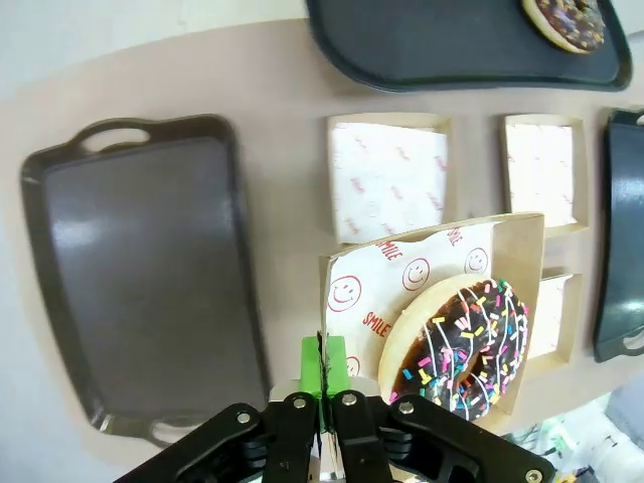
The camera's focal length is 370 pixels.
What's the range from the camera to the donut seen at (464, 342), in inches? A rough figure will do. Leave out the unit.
6
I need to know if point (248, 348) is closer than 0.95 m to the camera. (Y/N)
Y.
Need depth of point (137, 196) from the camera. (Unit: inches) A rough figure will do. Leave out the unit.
15
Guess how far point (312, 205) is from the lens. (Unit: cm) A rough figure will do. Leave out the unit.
39
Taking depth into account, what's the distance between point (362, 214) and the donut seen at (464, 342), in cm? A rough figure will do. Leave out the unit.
25
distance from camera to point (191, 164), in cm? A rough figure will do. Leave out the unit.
37
